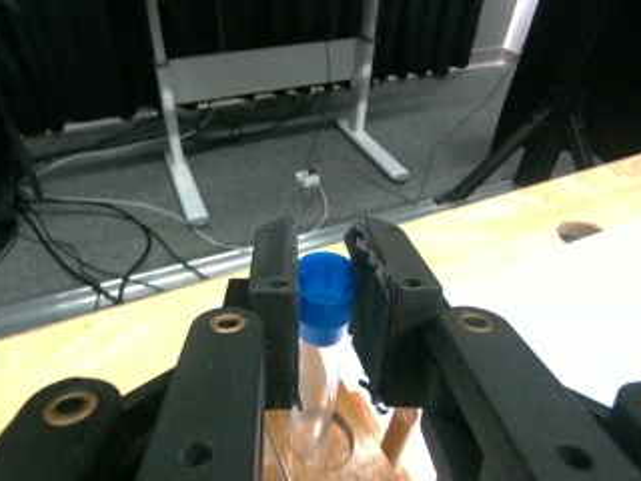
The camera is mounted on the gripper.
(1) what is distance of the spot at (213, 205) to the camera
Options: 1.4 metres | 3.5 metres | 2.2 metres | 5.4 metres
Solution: 1.4 metres
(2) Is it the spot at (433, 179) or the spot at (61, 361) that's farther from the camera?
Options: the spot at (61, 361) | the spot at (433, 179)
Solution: the spot at (433, 179)
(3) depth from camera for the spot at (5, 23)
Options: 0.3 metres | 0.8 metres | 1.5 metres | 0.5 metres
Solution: 1.5 metres
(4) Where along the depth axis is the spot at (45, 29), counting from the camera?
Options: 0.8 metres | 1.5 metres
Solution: 1.5 metres
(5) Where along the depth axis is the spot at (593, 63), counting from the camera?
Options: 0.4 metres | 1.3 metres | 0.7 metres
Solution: 1.3 metres
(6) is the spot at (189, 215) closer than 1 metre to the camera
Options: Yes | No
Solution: No
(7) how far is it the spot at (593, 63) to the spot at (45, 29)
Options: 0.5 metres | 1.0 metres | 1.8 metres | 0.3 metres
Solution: 1.8 metres
